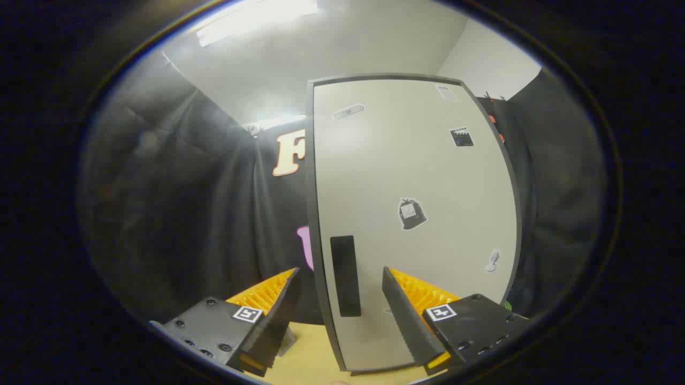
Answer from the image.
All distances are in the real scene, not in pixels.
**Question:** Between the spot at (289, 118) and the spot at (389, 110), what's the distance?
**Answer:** 1289 millimetres

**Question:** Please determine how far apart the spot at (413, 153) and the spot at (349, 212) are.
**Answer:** 134 millimetres

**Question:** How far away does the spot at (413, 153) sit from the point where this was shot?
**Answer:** 236 millimetres

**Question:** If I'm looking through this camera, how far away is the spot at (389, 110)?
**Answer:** 258 millimetres

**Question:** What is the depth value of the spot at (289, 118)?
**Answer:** 1259 millimetres

